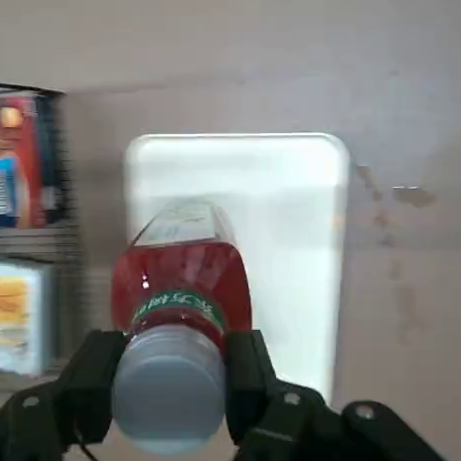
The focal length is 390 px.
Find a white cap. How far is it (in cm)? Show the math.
Position in the image: (169, 384)
Edge pixels: (113, 389), (224, 389)
Apparent span = 224 - 113 = 111 px
Real span: about 3.3 cm
Depth = focal length * real span / apparent span = 390 * 3.3 / 111 = 11.6 cm
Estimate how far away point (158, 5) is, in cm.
45.0
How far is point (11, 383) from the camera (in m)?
0.605
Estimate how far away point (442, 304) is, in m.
0.475
